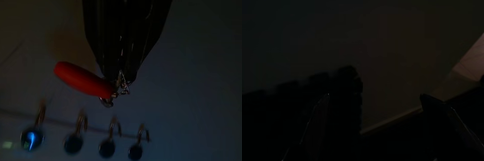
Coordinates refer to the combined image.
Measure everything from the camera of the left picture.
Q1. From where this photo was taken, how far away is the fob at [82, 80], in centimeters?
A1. About 11.2 cm.

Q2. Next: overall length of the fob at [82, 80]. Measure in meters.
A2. About 0.043 m.

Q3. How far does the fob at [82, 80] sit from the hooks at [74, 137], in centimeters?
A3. About 7.6 cm.

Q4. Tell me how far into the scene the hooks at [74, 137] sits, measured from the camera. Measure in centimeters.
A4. About 16.8 cm.

